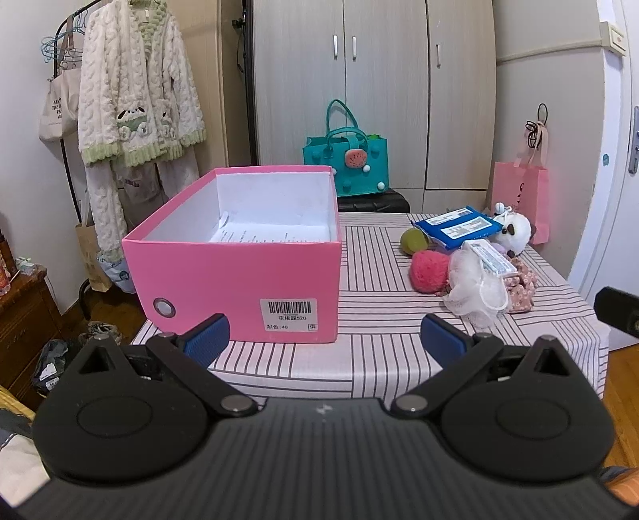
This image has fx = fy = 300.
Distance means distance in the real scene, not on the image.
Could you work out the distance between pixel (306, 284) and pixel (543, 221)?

Roughly 96.4 centimetres.

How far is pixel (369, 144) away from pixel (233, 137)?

Close to 65.0 centimetres.

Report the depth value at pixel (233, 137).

Approximately 125.9 centimetres.

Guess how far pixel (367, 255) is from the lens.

Roughly 44.1 centimetres from the viewpoint.

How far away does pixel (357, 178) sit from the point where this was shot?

Estimated at 103.5 centimetres.

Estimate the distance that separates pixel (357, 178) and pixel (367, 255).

My estimate is 64.9 centimetres.

